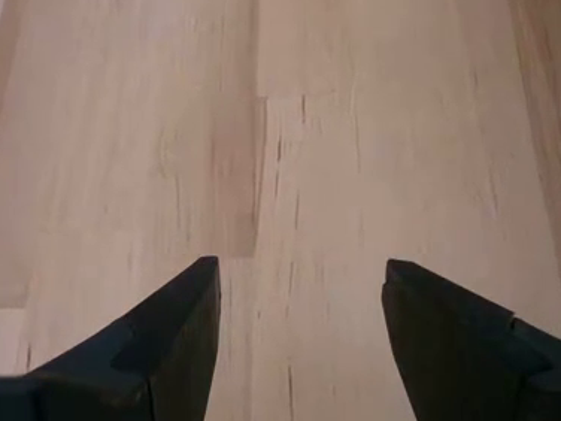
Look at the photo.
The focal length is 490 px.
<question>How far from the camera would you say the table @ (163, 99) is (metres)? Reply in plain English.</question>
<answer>Along the camera's viewing axis, the table @ (163, 99) is 0.217 m out.</answer>
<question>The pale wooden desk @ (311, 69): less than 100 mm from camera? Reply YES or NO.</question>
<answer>NO</answer>
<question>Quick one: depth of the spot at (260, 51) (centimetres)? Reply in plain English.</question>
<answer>From the viewpoint of this photo, the spot at (260, 51) is 22.1 cm away.</answer>
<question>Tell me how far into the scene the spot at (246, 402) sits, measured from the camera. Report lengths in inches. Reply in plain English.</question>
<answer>The distance from the camera to the spot at (246, 402) is 6.7 in.</answer>
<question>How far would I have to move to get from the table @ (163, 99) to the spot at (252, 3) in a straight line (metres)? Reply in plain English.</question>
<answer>The vector from the table @ (163, 99) to the spot at (252, 3) has a length of 0.066 m.</answer>
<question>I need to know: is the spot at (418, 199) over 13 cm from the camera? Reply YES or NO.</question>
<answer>YES</answer>
